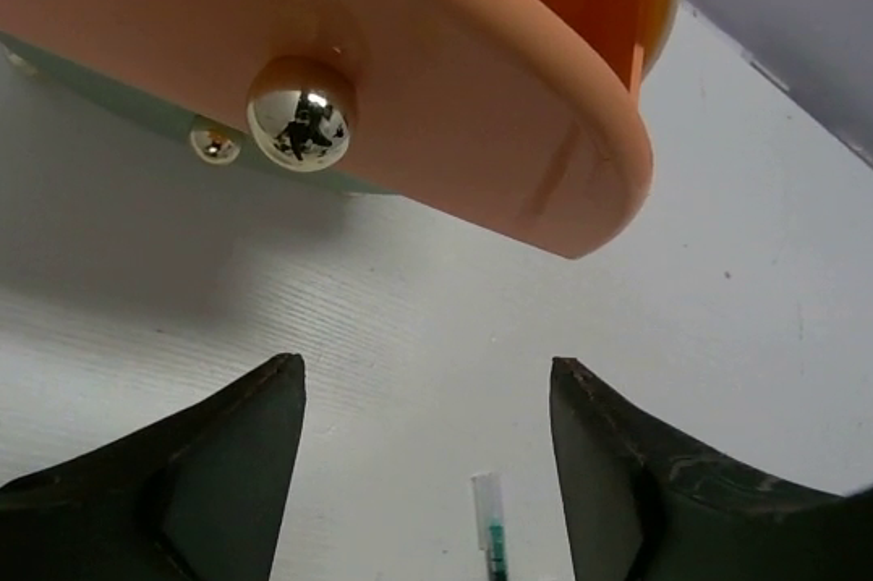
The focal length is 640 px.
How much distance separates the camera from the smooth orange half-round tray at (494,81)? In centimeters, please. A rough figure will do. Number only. 13
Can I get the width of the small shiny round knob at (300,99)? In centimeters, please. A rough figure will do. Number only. 2
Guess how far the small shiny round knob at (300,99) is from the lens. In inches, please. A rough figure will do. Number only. 5
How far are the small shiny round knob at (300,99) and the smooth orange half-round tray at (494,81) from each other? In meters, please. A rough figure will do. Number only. 0.04
